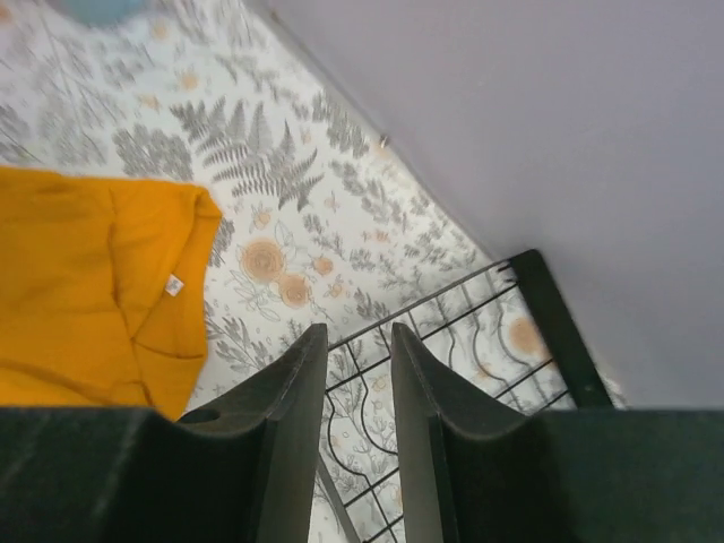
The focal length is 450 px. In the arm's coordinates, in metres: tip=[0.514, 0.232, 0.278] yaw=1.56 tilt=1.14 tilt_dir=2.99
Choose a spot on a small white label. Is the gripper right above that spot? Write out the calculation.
Small white label: at (174, 283)
Spot straight below the gripper: (272, 366)
Offset right in the image ~ -0.089 m
Offset up in the image ~ 0.068 m
Image right, in the arm's axes = (cos(yaw), sin(yaw)) = (cos(1.56), sin(1.56)) = (0.011, 1.000)
Image up, in the arm's axes = (-sin(yaw), cos(yaw)) = (-1.000, 0.011)
Move = offset right * image right + offset up * image up = -0.089 * (0.011, 1.000) + 0.068 * (-1.000, 0.011) = (-0.069, -0.088) m
New position = tip + move = (0.514, 0.232) + (-0.069, -0.088) = (0.445, 0.144) m
Length of the move = sqrt((-0.069)**2 + (-0.088)**2) = 0.112 m
Lined up (within 0.02 m)? 0.112 >= 0.02, so no
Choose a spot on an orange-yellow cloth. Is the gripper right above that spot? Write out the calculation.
Orange-yellow cloth: at (94, 330)
Spot straight below the gripper: (272, 366)
Offset right in the image ~ -0.145 m
Offset up in the image ~ 0.024 m
Image right, in the arm's axes = (cos(yaw), sin(yaw)) = (cos(1.56), sin(1.56)) = (0.011, 1.000)
Image up, in the arm's axes = (-sin(yaw), cos(yaw)) = (-1.000, 0.011)
Move = offset right * image right + offset up * image up = -0.145 * (0.011, 1.000) + 0.024 * (-1.000, 0.011) = (-0.026, -0.145) m
New position = tip + move = (0.514, 0.232) + (-0.026, -0.145) = (0.488, 0.087) m
Length of the move = sqrt((-0.026)**2 + (-0.145)**2) = 0.147 m
Lined up (within 0.02 m)? 0.147 >= 0.02, so no
